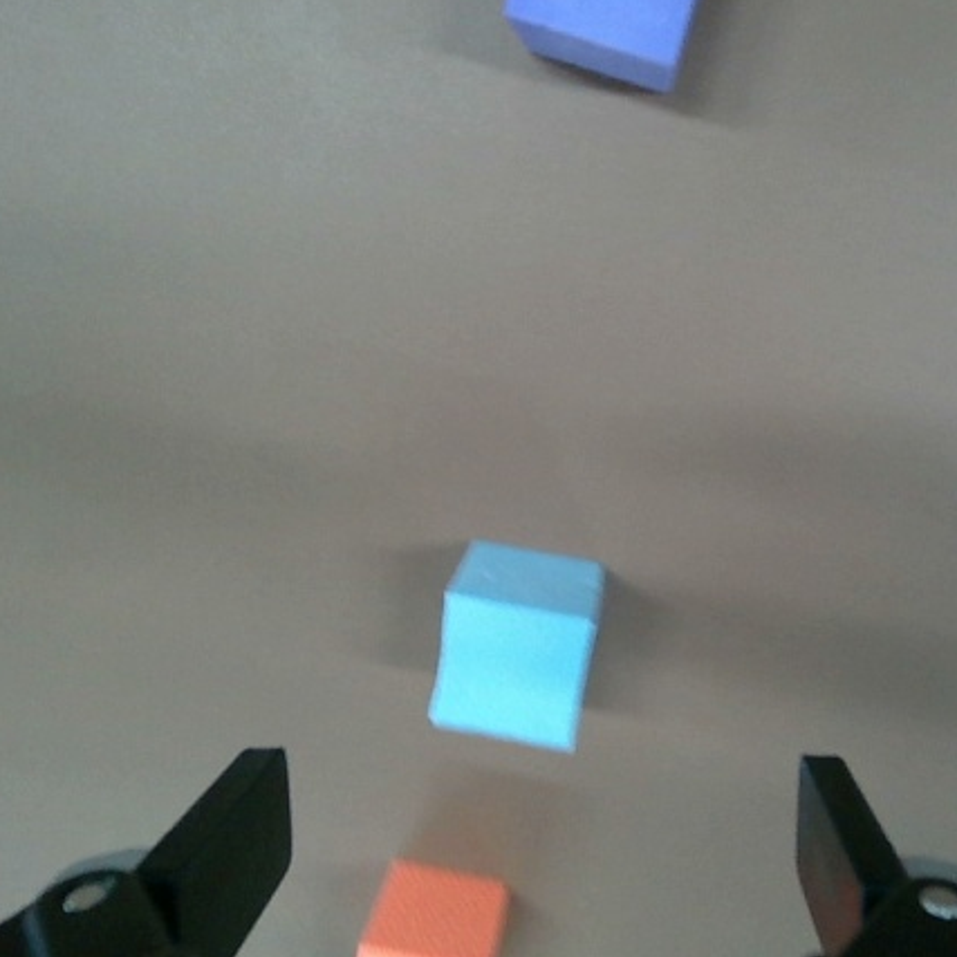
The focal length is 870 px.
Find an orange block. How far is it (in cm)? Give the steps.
Position in the image: (431, 933)
Opposite edges: (368, 923), (500, 951)
Span in pixels = √((500 - 368)² + (951 - 923)²) = 135 px
Physical span ≈ 6.4 cm
Distance from the camera = focal length · physical span / span in pixels = 870 · 6.4 / 135 = 41.2 cm
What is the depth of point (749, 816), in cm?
43.0
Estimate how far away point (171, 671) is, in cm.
42.0
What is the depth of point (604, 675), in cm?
41.4
